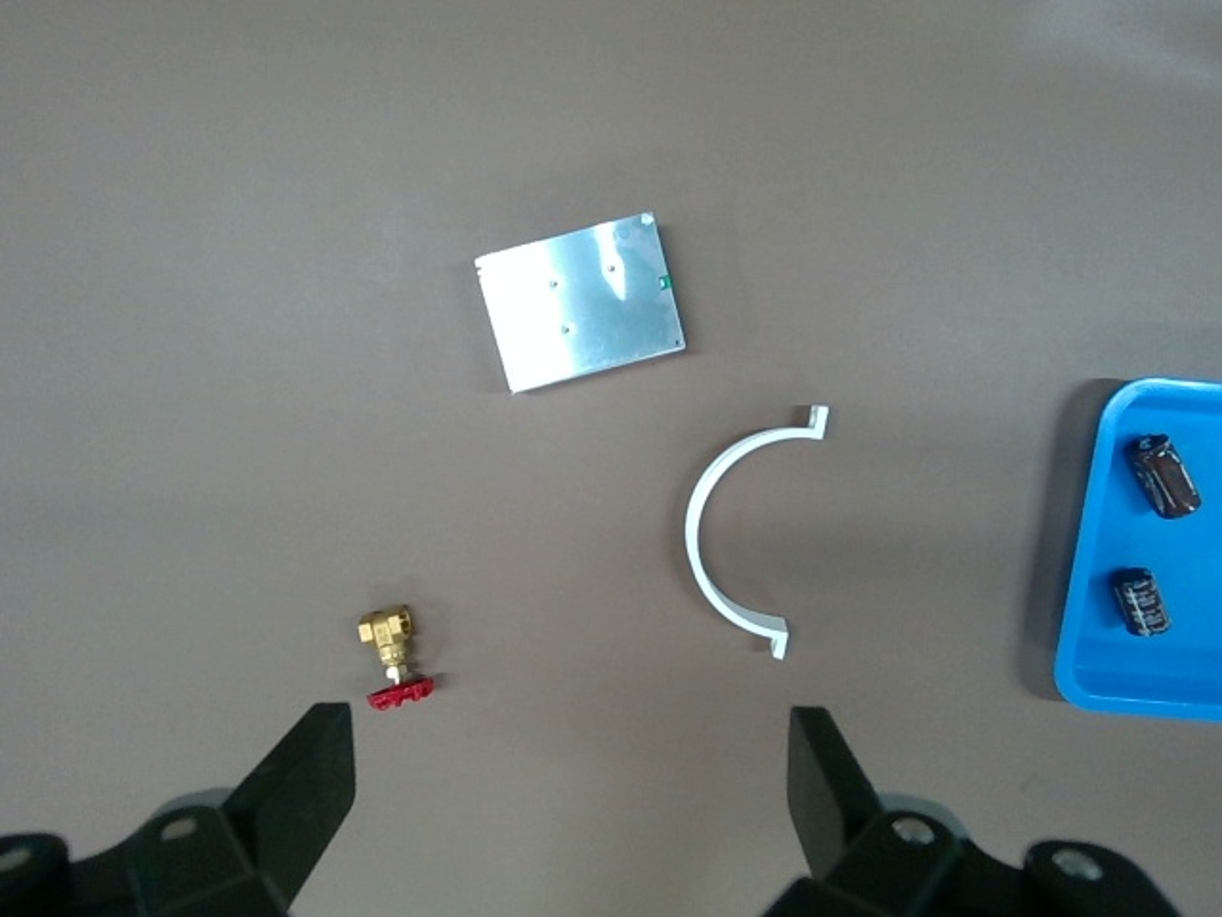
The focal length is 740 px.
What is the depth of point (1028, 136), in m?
0.544
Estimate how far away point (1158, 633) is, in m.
0.570
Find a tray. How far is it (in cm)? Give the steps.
Position in the image: (1114, 669)
Edge pixels: (1137, 381), (1137, 713)
Span in the image = 713 - 381 = 332 px
Real span ≈ 26.4 cm
Distance = focal length × real span / span in the image = 740 × 26.4 / 332 = 58.8 cm
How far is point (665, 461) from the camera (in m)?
0.580
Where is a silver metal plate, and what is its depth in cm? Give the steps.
Position in the image: (579, 300)
Edge pixels: (493, 325), (669, 280)
Span in the image = √((669 - 493)² + (325 - 280)²) = 182 px
Real span ≈ 12.9 cm
Distance = focal length × real span / span in the image = 740 × 12.9 / 182 = 52.5 cm
